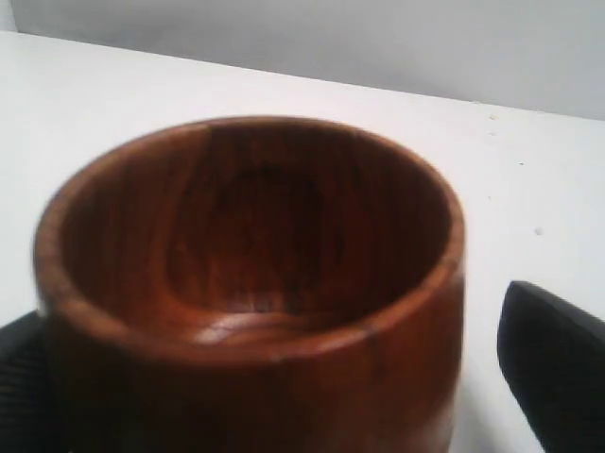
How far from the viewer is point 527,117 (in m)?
0.336

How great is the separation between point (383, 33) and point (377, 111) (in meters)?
0.077

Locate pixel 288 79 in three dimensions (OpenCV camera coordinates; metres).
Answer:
(-0.011, -0.105, 0.381)

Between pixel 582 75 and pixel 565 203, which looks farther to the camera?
pixel 582 75

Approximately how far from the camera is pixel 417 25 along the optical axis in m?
0.352

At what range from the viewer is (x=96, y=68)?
0.379 metres

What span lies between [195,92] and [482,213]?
0.223 metres

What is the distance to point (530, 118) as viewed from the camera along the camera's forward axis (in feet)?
1.099

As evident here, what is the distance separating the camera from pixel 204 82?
367mm

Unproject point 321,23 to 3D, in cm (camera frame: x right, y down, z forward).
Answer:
(1.7, -15.2, 38.4)

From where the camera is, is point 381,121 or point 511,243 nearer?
point 511,243

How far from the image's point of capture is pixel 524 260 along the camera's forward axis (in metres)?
0.200

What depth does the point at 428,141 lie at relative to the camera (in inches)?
11.73

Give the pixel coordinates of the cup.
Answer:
[255,282]

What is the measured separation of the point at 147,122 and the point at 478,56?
239 mm

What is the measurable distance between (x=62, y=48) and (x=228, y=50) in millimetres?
145

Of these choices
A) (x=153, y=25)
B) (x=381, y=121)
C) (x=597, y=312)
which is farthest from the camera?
(x=153, y=25)

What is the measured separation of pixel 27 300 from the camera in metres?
0.168
